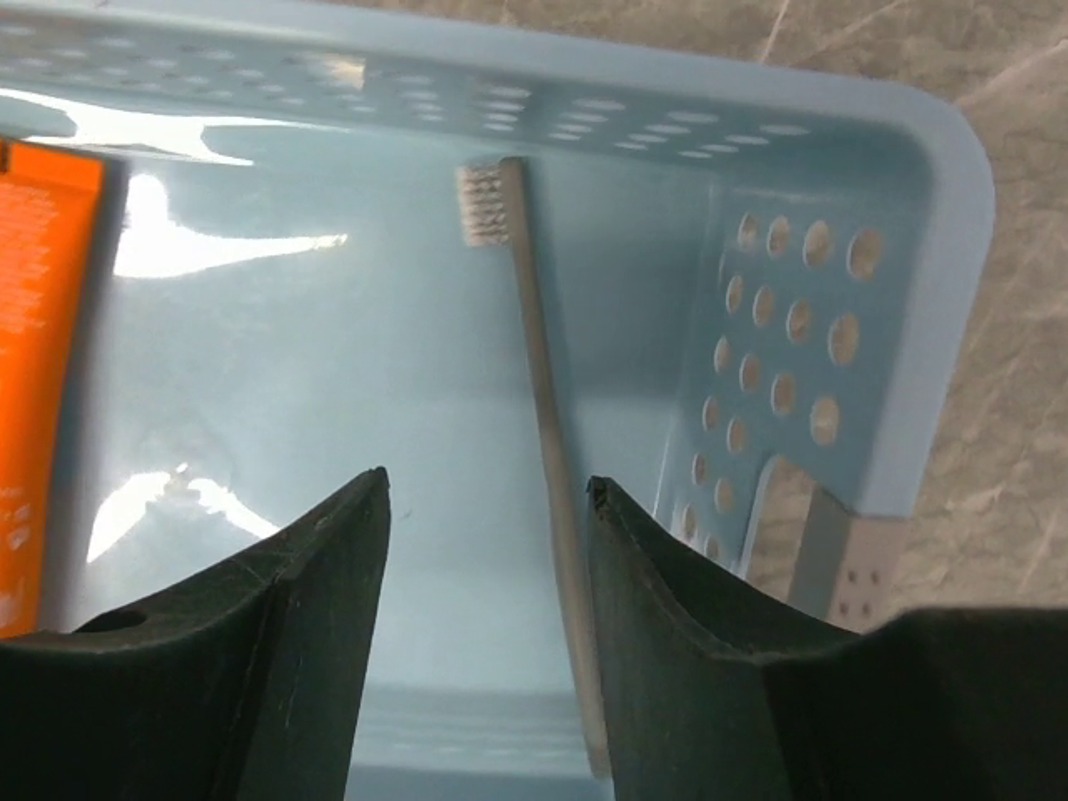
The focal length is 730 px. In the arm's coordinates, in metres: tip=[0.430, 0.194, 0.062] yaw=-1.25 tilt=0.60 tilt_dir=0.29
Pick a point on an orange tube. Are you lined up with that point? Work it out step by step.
Orange tube: pixel (0, 196)
Where the gripper would land if lowered vertically: (488, 416)
Gap right in the image ~ -0.112 m
Gap up in the image ~ 0.058 m
Image right, in the arm's axes = (cos(yaw), sin(yaw)) = (cos(-1.25), sin(-1.25)) = (0.315, -0.949)
Image up, in the arm's axes = (-sin(yaw), cos(yaw)) = (0.949, 0.315)
Move = gap right * image right + gap up * image up = -0.112 * (0.315, -0.949) + 0.058 * (0.949, 0.315) = (0.020, 0.125) m
Goal = tip + move = (0.430, 0.194) + (0.020, 0.125) = (0.450, 0.319) m
Length of the move = sqrt(0.020**2 + 0.125**2) = 0.127 m
Lined up (within 0.02 m)? 0.127 >= 0.02, so no
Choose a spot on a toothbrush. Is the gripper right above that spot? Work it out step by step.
Toothbrush: pixel (496, 182)
Where the gripper would land if lowered vertically: (488, 416)
Gap right in the image ~ 0.002 m
Gap up in the image ~ 0.061 m
Image right, in the arm's axes = (cos(yaw), sin(yaw)) = (cos(-1.25), sin(-1.25)) = (0.315, -0.949)
Image up, in the arm's axes = (-sin(yaw), cos(yaw)) = (0.949, 0.315)
Move = gap right * image right + gap up * image up = 0.002 * (0.315, -0.949) + 0.061 * (0.949, 0.315) = (0.059, 0.017) m
Goal = tip + move = (0.430, 0.194) + (0.059, 0.017) = (0.489, 0.211) m
Length of the move = sqrt(0.059**2 + 0.017**2) = 0.061 m
Lined up (within 0.02 m)? 0.061 >= 0.02, so no
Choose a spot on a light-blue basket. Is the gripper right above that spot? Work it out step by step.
Light-blue basket: pixel (766, 204)
Where the gripper would land if lowered vertically: (488, 416)
Gap right in the image ~ 0.062 m
Gap up in the image ~ 0.056 m
Image right, in the arm's axes = (cos(yaw), sin(yaw)) = (cos(-1.25), sin(-1.25)) = (0.315, -0.949)
Image up, in the arm's axes = (-sin(yaw), cos(yaw)) = (0.949, 0.315)
Move = gap right * image right + gap up * image up = 0.062 * (0.315, -0.949) + 0.056 * (0.949, 0.315) = (0.073, -0.041) m
Goal = tip + move = (0.430, 0.194) + (0.073, -0.041) = (0.503, 0.153) m
Length of the move = sqrt(0.073**2 + (-0.041)**2) = 0.084 m
Lined up (within 0.02 m)? 0.084 >= 0.02, so no
